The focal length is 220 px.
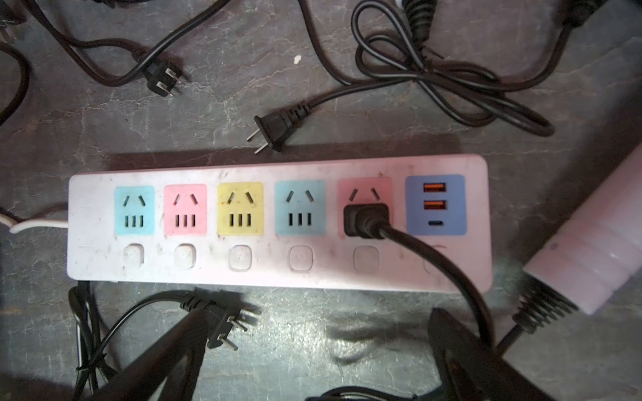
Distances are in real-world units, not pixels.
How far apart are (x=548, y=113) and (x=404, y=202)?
12.3 cm

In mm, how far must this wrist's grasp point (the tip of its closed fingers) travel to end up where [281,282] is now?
60

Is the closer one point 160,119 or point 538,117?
point 538,117

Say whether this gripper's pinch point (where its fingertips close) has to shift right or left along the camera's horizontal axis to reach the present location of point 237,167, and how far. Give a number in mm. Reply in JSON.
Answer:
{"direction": "left", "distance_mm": 56}

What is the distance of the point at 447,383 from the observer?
83mm

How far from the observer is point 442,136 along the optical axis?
0.546ft

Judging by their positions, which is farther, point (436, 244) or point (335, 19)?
point (335, 19)

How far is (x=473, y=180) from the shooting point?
0.134 metres

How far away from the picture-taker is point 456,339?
7.6 centimetres

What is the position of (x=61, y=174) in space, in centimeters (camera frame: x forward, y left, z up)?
(21.6, 24.5, 1.9)

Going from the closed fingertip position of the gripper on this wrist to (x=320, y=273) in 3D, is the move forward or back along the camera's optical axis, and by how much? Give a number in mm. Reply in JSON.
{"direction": "forward", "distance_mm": 50}

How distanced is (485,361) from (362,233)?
7.9 cm

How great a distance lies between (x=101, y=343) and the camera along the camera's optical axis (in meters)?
0.193

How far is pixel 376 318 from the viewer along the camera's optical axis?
0.169m

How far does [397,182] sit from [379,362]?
0.126 m

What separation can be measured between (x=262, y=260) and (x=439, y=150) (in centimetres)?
14.7

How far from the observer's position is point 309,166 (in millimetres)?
149

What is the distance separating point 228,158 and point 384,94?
0.135m

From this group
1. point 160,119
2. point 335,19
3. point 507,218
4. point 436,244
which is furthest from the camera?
point 160,119

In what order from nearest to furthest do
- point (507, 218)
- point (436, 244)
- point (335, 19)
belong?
point (436, 244), point (507, 218), point (335, 19)

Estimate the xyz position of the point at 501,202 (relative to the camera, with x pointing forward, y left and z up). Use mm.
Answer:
(159, -130, -4)

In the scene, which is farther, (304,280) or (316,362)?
(316,362)

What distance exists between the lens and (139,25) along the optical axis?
209mm

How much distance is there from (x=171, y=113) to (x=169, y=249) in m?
0.114

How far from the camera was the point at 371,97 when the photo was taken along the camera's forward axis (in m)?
0.175

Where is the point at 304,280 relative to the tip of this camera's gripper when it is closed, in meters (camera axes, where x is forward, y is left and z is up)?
(0.052, 0.008, -0.001)

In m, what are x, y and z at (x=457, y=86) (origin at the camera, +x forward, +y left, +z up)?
(0.141, -0.088, 0.064)
